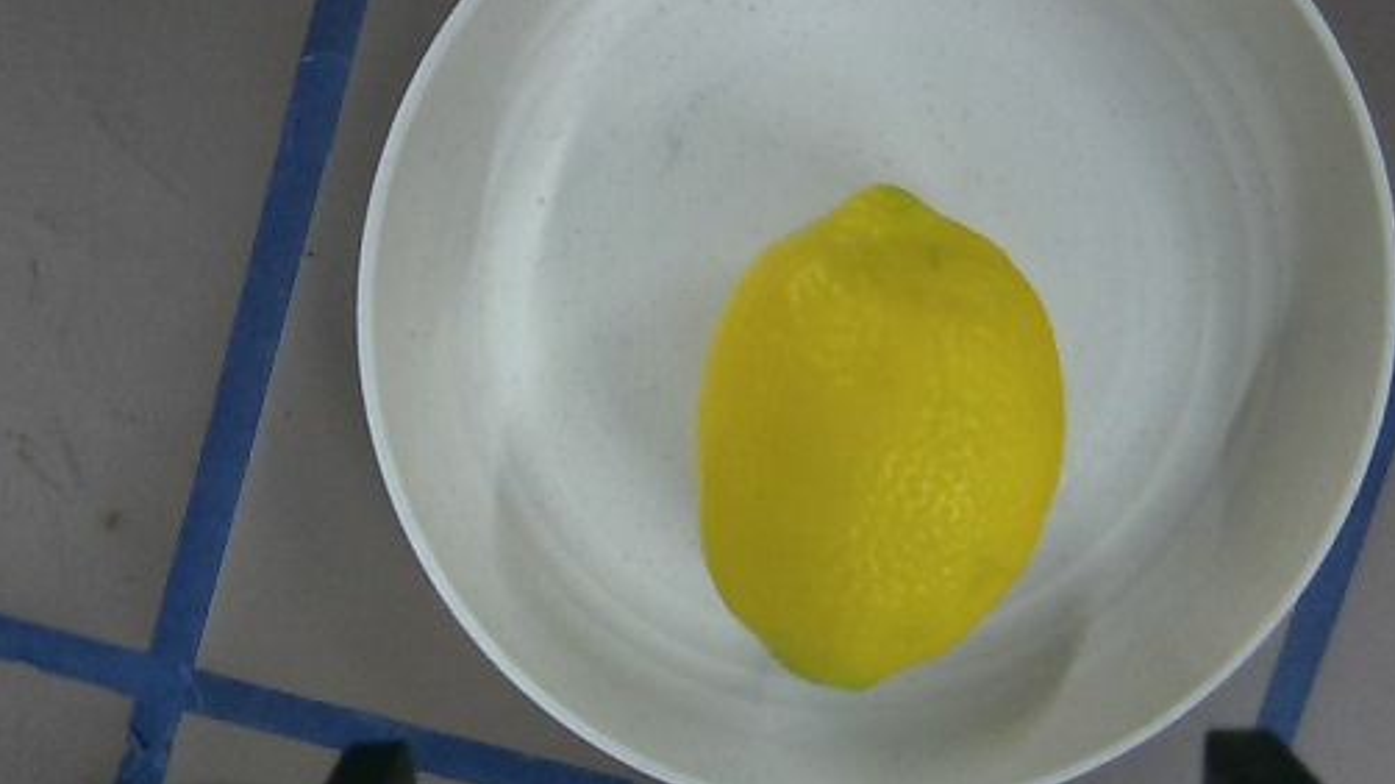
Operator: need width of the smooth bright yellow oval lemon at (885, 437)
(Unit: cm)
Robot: I'd estimate 6.5 centimetres.
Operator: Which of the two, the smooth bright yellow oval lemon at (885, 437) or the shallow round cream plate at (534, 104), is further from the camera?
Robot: The shallow round cream plate is the farther one.
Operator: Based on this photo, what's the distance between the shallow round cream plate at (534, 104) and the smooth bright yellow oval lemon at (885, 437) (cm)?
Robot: Roughly 9.8 centimetres.
